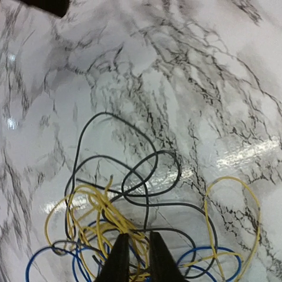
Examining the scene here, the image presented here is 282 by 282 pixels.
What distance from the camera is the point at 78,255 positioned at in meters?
0.168

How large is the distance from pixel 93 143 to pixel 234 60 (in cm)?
14.2

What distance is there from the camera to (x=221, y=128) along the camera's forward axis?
146 millimetres

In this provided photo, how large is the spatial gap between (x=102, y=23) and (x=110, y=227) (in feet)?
0.686

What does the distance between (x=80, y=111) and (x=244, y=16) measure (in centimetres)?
18.4

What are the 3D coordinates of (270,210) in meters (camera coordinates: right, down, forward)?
(0.097, 0.052, 0.126)

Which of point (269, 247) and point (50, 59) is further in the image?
point (50, 59)

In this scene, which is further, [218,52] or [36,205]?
[36,205]

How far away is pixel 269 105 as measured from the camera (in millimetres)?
136

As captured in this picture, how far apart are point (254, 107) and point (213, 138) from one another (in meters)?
0.042

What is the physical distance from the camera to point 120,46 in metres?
0.185

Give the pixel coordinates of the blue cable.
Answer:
(39, 251)

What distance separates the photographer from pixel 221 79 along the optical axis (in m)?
0.151

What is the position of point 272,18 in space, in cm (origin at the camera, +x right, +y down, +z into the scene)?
(12.6, -11.7, 14.1)

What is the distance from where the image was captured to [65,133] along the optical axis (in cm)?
18.9

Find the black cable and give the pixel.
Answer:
(102, 113)

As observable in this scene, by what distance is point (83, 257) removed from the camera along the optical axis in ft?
0.544

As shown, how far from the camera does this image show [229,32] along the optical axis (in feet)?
0.502

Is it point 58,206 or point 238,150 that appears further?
point 58,206
